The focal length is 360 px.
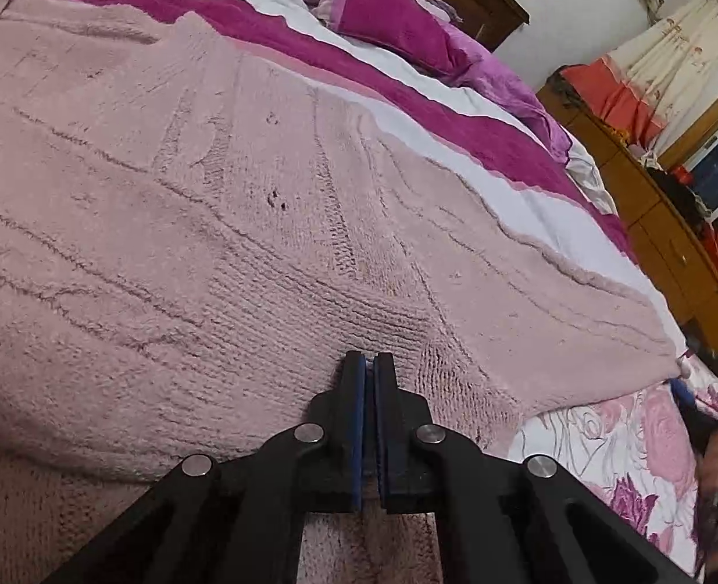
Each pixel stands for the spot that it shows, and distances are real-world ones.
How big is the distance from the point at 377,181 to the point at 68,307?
0.157 m

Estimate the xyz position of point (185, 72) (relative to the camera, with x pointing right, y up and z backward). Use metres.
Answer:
(-0.090, 0.110, -0.142)

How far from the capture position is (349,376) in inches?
4.20

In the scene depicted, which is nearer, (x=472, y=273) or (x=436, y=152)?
(x=472, y=273)

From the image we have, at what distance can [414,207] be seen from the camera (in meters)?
0.194

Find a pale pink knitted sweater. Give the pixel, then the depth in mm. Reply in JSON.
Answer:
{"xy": [147, 230], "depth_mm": 96}

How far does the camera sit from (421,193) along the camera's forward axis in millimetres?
208

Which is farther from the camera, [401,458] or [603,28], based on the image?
[603,28]

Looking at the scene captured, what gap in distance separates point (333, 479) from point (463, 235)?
0.565 ft

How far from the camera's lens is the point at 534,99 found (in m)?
0.554

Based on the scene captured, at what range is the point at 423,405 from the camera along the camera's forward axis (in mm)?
95

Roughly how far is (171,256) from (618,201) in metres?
1.876

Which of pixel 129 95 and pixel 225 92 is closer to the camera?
pixel 129 95

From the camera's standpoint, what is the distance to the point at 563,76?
5.423 ft

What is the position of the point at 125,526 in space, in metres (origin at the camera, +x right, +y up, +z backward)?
(-0.045, -0.046, -0.047)

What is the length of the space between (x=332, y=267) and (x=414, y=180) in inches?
4.25

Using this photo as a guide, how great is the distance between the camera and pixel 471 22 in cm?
138.7

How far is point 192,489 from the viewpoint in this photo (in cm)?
6.0
